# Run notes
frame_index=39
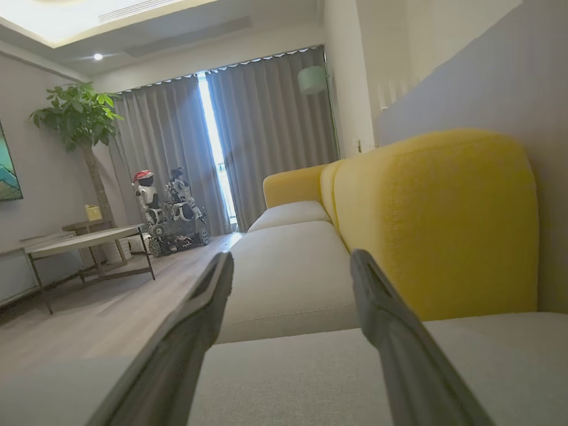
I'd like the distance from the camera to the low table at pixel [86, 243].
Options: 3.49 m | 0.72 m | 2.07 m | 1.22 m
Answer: 2.07 m
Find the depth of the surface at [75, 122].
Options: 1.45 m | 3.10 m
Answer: 3.10 m
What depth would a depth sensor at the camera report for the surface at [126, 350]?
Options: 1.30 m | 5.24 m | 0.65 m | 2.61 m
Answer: 1.30 m
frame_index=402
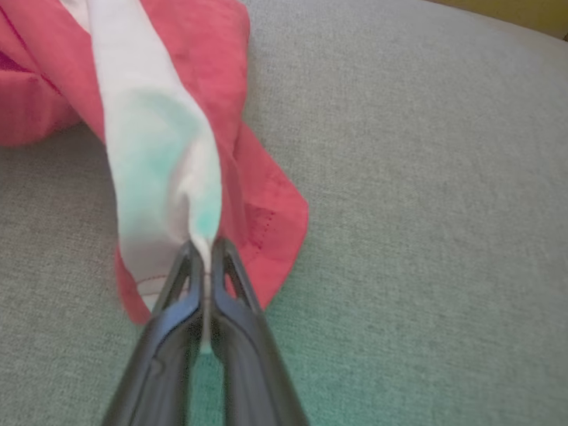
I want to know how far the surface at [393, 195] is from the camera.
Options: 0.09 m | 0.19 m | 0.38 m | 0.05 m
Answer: 0.19 m
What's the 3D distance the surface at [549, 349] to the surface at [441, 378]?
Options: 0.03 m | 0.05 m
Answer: 0.05 m
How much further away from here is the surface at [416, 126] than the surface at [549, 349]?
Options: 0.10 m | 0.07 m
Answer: 0.07 m
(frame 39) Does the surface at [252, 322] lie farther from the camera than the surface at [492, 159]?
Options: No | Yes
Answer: Yes
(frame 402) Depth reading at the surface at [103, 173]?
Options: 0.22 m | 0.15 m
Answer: 0.15 m
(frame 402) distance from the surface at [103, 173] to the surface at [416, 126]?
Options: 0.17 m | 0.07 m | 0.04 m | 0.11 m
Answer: 0.17 m
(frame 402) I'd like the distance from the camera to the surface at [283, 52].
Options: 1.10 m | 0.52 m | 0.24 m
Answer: 0.24 m
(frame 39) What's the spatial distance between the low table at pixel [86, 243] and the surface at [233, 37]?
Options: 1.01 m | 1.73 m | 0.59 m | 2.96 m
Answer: 2.96 m
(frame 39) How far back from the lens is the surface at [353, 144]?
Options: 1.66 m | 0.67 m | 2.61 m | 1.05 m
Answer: 2.61 m
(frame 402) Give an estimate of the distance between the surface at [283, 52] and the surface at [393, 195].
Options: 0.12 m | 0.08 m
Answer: 0.12 m
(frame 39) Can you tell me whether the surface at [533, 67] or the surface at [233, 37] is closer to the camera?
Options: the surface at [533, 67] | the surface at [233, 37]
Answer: the surface at [533, 67]
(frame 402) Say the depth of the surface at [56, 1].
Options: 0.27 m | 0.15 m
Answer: 0.15 m
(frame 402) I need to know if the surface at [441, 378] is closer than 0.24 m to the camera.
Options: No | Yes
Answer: Yes
